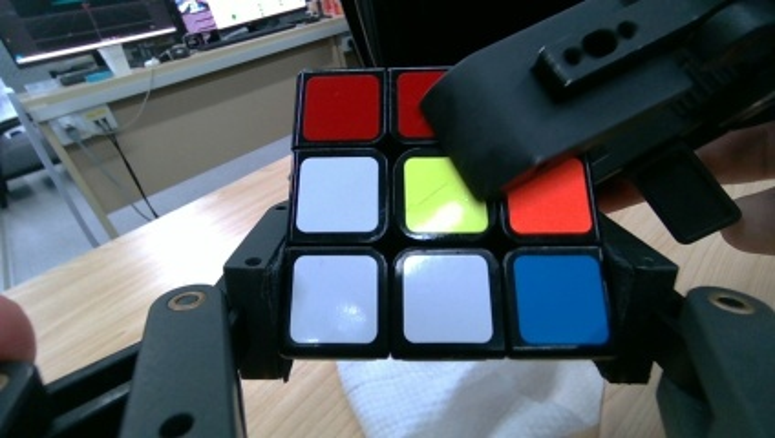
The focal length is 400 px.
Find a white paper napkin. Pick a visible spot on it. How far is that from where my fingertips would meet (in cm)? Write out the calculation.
Where the fingertips would meet: pixel (422, 226), depth ≈ 11.2 cm
White paper napkin: pixel (509, 398), depth ≈ 19.2 cm
Forward = object depth − fingertip depth = 19.2 − 11.2 = 8.0 cm
Right of the fingertips ≈ 5.0 cm
Down from the fingertips ≈ 8.6 cm
Straight-line distance = √(forward² + right² + down²) = √(8.0² + 5.0² + 8.6²) = 12.8 cm
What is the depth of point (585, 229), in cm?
7.6
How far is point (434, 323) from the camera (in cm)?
7.2
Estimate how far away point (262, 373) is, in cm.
7.7
